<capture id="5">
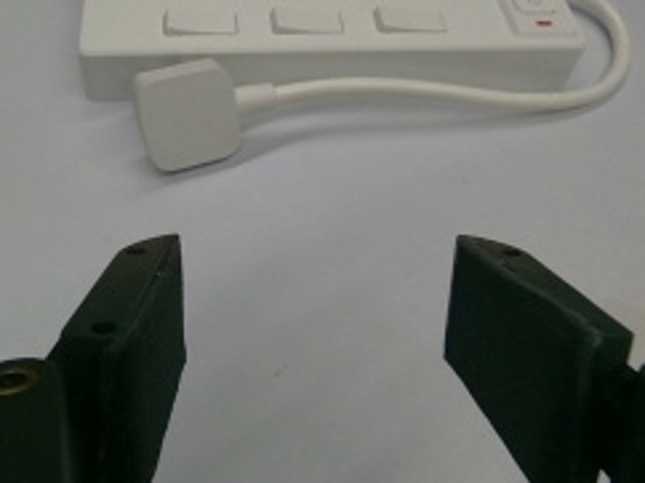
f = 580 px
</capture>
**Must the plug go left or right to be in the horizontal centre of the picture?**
Right.

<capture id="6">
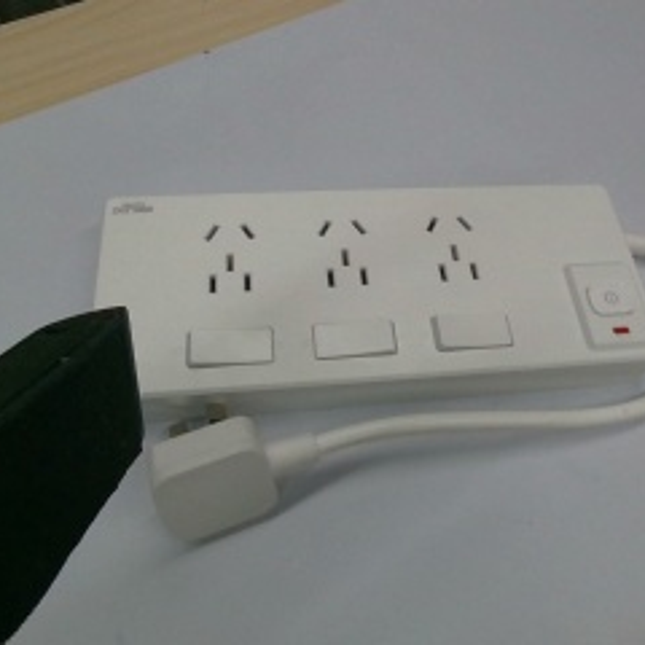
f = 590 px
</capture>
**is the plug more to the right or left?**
Left.

